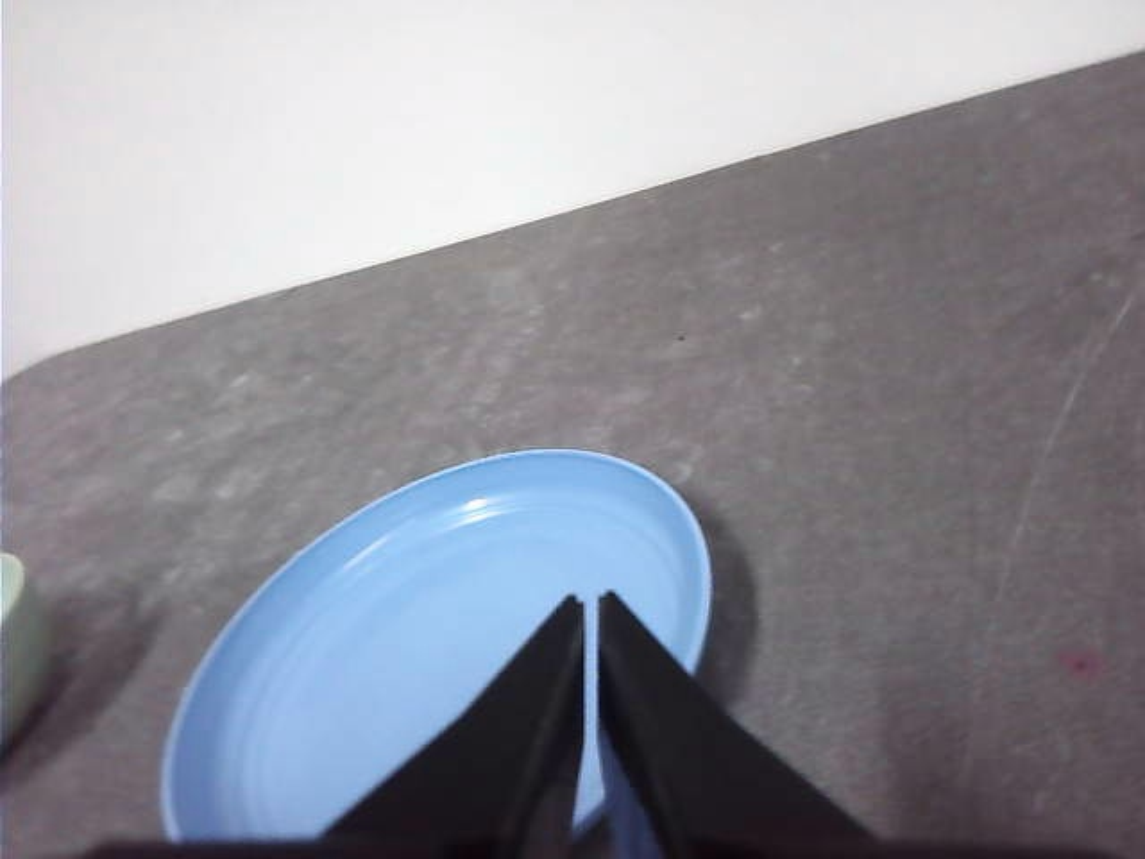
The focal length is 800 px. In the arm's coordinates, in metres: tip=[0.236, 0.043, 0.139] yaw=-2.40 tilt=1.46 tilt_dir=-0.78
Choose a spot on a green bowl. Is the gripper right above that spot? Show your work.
Green bowl: pixel (11, 650)
Going straight down, the gripper lands: below the picture
Error right in the picture ≈ -0.284 m
Error up in the picture ≈ 0.160 m
Picture right, in the arm's axes = (cos(yaw), sin(yaw)) = (cos(-2.40), sin(-2.40)) = (-0.737, -0.675)
Picture up, in the arm's axes = (-sin(yaw), cos(yaw)) = (0.675, -0.737)
Move = error right × picture right + error up × picture up = -0.284 × (-0.737, -0.675) + 0.160 × (0.675, -0.737) = (0.317, 0.074) m
Goal = tip + move = (0.236, 0.043) + (0.317, 0.074) = (0.553, 0.117) m
Length of the move = √(0.317² + 0.074²) = 0.326 m
Lined up (within 0.02 m)? 0.326 ≥ 0.02, so no
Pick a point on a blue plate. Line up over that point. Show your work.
Blue plate: pixel (396, 646)
Going straight down, the gripper lands: below the picture
Error right in the picture ≈ -0.125 m
Error up in the picture ≈ 0.147 m
Picture right, in the arm's axes = (cos(yaw), sin(yaw)) = (cos(-2.40), sin(-2.40)) = (-0.737, -0.675)
Picture up, in the arm's axes = (-sin(yaw), cos(yaw)) = (0.675, -0.737)
Move = error right × picture right + error up × picture up = -0.125 × (-0.737, -0.675) + 0.147 × (0.675, -0.737) = (0.191, -0.024) m
Goal = tip + move = (0.236, 0.043) + (0.191, -0.024) = (0.427, 0.019) m
Length of the move = √(0.191² + (-0.024)²) = 0.193 m
Lined up before moving (within 0.02 m)? 0.193 ≥ 0.02, so no
